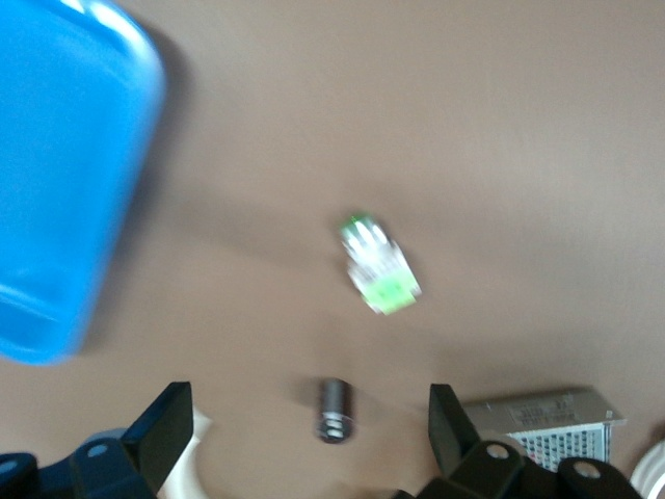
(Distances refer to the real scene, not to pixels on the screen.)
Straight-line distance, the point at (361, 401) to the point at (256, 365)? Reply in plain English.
~9.2cm
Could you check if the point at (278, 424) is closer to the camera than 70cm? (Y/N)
Y
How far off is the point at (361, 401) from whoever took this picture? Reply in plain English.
Approximately 33.3cm.
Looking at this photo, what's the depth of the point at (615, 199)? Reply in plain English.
The camera is 27.7cm from the point at (615, 199).
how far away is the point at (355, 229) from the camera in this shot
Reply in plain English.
Maybe 27.1cm.
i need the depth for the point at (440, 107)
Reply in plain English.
26.5cm from the camera.
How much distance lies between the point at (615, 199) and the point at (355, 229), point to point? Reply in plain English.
About 18.2cm apart.
